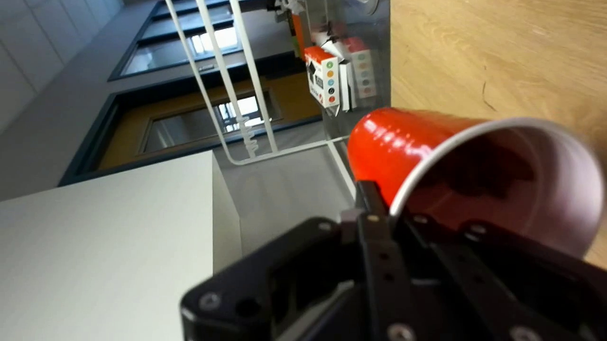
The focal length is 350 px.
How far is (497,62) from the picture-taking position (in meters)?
0.39

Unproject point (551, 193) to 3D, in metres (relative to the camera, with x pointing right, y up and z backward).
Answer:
(0.110, -0.010, -0.156)

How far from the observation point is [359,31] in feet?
2.77

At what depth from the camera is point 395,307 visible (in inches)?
2.96

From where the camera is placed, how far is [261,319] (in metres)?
0.09

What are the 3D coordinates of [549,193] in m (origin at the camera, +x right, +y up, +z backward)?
(0.109, -0.010, -0.156)

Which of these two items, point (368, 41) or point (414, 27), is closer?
point (414, 27)

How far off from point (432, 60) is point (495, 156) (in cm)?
39.0

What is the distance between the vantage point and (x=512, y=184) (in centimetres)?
17.2

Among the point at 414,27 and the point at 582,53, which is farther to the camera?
the point at 414,27

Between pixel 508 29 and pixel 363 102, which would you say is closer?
pixel 508 29

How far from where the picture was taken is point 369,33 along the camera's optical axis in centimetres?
77.9

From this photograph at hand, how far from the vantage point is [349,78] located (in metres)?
1.07

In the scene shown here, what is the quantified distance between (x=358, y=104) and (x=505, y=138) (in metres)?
0.89

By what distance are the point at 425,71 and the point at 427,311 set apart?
1.755ft

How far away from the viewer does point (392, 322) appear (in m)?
0.07

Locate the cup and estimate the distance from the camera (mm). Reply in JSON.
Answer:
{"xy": [391, 142], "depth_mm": 165}

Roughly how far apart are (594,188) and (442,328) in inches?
4.18
